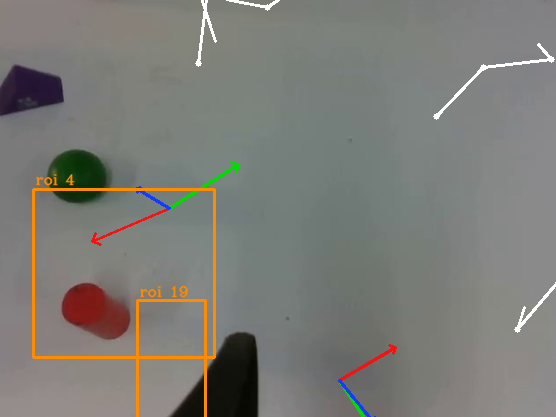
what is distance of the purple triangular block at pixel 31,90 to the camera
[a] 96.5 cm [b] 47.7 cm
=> b
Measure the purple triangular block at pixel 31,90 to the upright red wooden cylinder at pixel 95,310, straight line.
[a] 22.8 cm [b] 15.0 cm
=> a
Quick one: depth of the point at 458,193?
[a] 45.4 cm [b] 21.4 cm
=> a
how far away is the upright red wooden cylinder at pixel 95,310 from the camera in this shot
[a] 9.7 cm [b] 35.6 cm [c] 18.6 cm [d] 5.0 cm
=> b
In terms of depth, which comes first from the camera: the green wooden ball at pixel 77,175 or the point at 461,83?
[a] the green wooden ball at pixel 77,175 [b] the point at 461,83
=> a
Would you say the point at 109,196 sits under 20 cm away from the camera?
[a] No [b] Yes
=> a
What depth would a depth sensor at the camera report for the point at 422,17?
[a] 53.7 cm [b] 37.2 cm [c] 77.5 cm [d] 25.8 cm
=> a
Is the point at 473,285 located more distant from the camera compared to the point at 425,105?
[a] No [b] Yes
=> a
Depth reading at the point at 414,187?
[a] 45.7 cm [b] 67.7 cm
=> a
